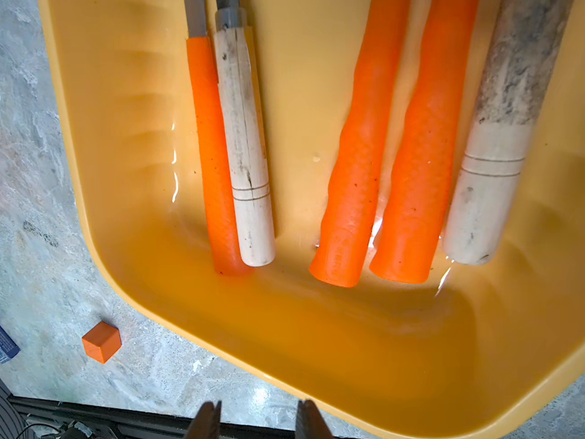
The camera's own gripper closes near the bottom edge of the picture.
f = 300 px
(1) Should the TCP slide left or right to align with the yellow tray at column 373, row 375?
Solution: right
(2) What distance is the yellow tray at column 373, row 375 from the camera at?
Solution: 17.6 centimeters
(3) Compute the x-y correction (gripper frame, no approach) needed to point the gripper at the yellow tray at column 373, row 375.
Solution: 6.9 centimeters right; 5.4 centimeters down
